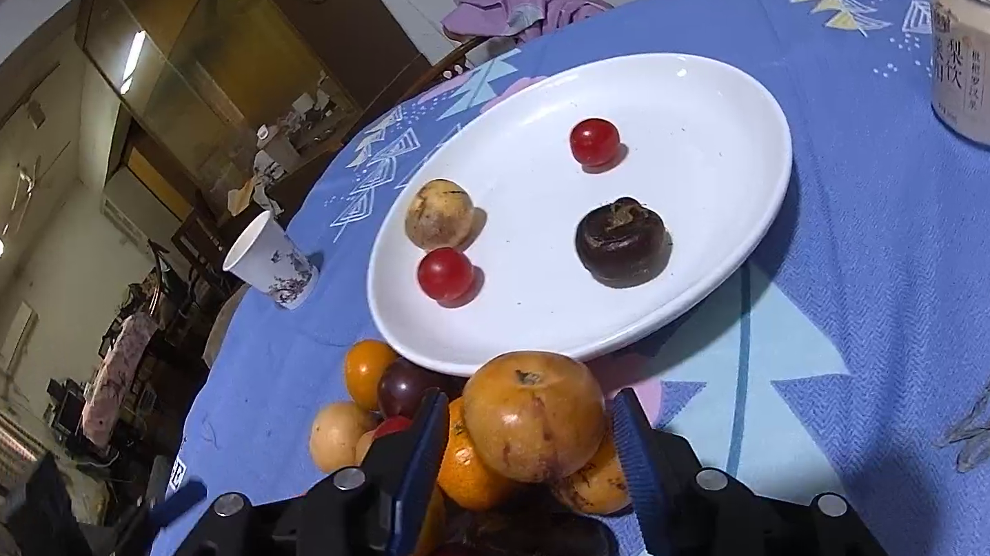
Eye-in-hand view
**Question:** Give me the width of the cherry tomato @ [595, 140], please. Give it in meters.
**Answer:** ~0.030 m

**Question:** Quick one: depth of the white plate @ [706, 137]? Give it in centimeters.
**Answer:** ~22.3 cm

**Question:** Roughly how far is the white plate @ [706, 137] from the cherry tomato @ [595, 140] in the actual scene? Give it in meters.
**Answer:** ~0.067 m

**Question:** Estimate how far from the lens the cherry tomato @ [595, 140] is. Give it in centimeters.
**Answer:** ~23.2 cm

